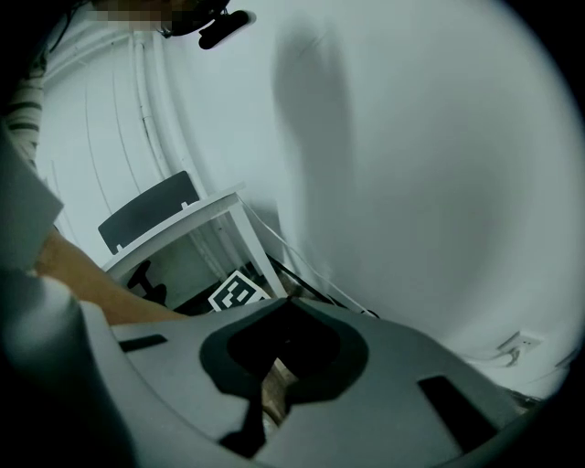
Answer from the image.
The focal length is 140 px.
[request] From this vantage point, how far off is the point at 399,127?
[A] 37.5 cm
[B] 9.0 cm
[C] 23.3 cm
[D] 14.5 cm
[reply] D
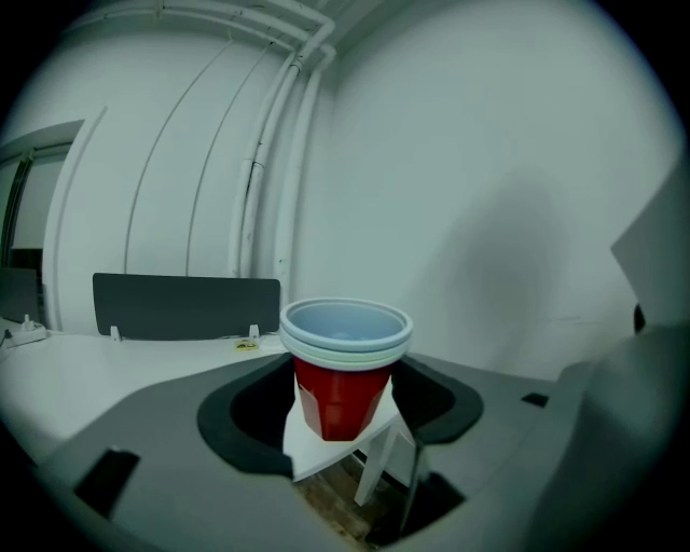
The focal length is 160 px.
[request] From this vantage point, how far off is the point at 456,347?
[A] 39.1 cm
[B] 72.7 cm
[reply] A
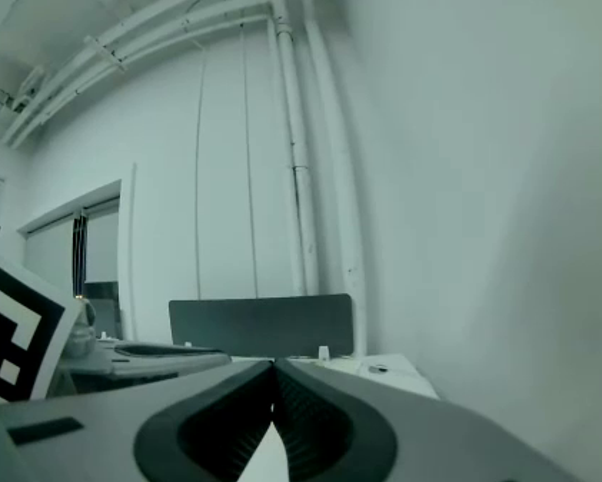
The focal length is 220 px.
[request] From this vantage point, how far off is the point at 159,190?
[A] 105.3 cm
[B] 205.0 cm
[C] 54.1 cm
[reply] A
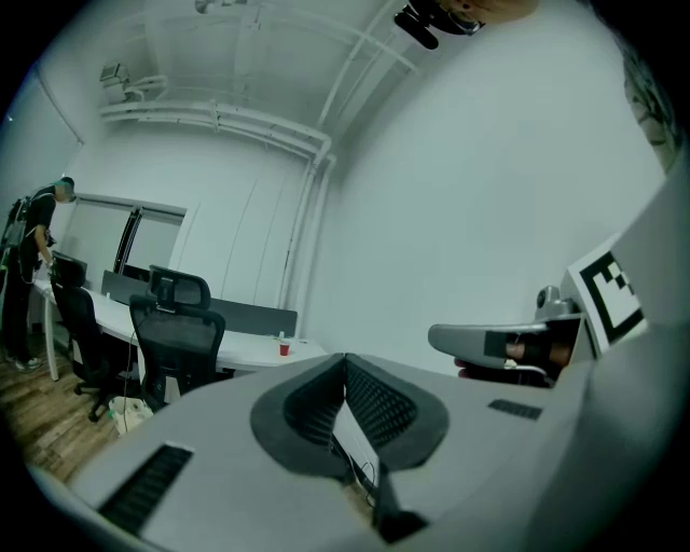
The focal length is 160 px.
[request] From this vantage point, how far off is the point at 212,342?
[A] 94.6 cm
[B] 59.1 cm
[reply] B
